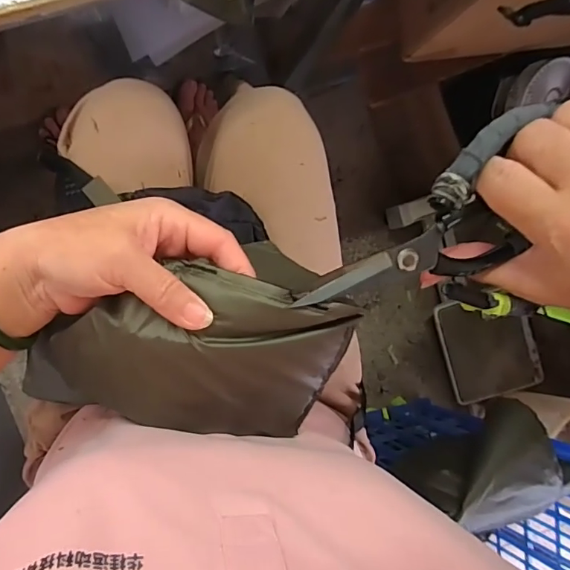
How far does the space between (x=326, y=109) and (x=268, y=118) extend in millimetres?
788

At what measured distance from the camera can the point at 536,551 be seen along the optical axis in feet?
3.453

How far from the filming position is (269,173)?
0.463m

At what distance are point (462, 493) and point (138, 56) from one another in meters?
0.848

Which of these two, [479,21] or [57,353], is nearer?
[57,353]

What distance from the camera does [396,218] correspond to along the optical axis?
1182 millimetres

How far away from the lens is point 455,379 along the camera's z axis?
4.045ft

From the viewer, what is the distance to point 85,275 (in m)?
0.227

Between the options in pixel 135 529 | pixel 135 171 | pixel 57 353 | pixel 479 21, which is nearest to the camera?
pixel 135 529

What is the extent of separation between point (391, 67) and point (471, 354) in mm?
681

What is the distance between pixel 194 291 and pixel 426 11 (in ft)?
2.649

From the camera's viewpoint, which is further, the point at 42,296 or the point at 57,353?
the point at 57,353

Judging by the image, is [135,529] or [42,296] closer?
[135,529]

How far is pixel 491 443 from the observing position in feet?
2.557

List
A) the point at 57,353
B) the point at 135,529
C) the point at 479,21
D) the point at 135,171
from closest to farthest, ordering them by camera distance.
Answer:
the point at 135,529, the point at 57,353, the point at 135,171, the point at 479,21

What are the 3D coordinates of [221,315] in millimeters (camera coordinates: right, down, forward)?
(-37, 18, 250)

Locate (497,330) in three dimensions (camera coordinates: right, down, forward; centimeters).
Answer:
(49.7, 12.0, 120.3)

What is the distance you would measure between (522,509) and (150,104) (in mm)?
782

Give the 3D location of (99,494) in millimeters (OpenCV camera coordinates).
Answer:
(-100, 113, 222)

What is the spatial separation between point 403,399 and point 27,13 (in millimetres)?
1176

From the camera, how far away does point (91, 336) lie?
25.9 centimetres

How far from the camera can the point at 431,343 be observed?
1.275 metres

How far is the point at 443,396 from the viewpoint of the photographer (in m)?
1.279
